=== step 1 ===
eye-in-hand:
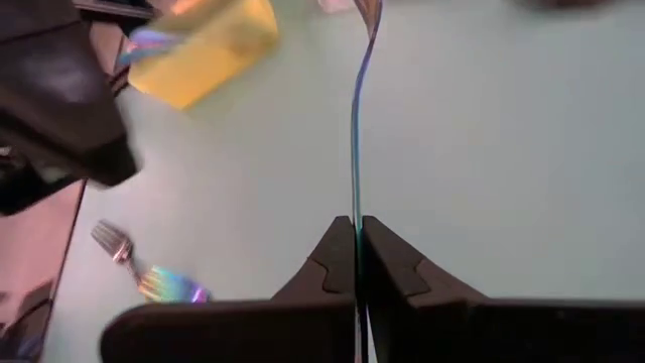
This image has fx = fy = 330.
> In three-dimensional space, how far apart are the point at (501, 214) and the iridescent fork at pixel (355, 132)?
roughly 125mm
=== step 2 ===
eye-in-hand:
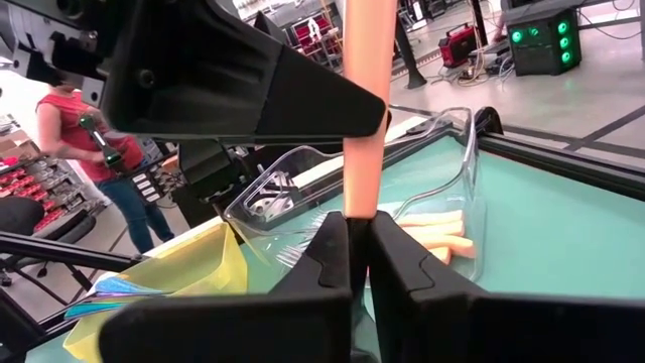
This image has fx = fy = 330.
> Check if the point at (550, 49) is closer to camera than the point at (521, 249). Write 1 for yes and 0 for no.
0
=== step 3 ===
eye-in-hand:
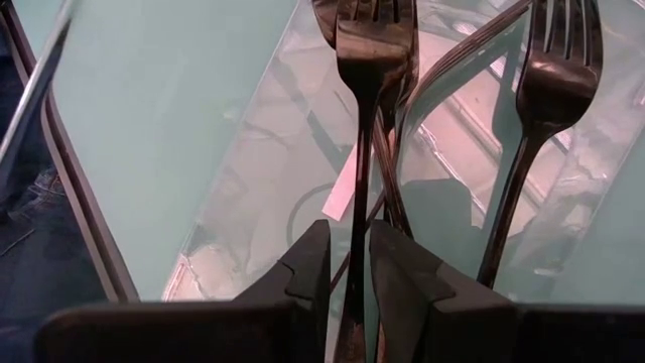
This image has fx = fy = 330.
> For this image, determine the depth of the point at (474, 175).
roughly 128mm
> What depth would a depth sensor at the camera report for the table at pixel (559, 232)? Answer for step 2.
roughly 289mm
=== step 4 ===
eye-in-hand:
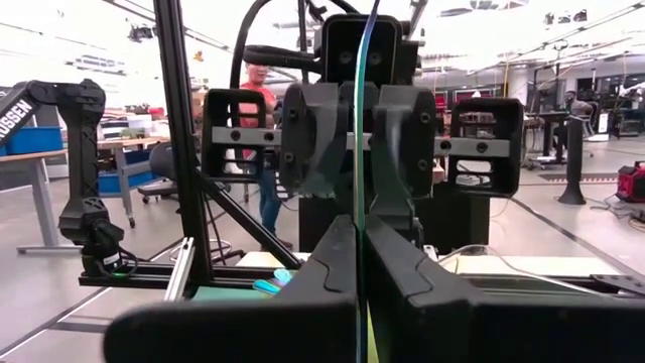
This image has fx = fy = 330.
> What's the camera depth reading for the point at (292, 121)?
roughly 176mm
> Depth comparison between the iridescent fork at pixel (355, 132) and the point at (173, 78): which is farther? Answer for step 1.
the point at (173, 78)
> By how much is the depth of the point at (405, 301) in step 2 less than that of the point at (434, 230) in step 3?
70mm
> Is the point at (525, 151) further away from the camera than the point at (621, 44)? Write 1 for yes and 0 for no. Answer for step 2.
0
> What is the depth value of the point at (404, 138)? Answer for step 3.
roughly 138mm
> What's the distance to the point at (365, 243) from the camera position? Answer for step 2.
roughly 90mm
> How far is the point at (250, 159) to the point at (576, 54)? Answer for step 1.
roughly 261mm
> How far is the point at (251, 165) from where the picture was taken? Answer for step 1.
roughly 309mm
